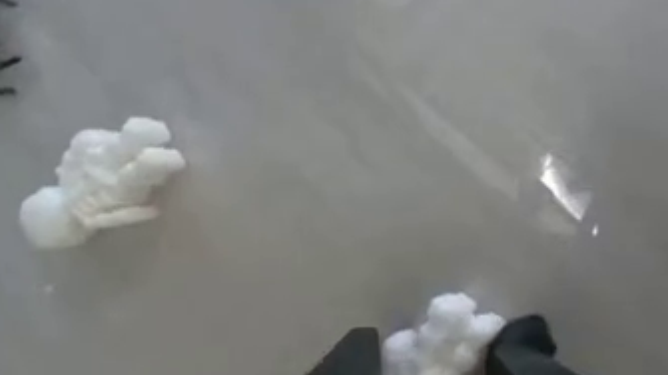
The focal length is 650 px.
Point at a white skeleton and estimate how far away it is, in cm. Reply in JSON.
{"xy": [114, 166], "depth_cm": 11.1}
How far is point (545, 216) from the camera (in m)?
0.091
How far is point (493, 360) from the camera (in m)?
0.096
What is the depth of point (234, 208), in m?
0.110
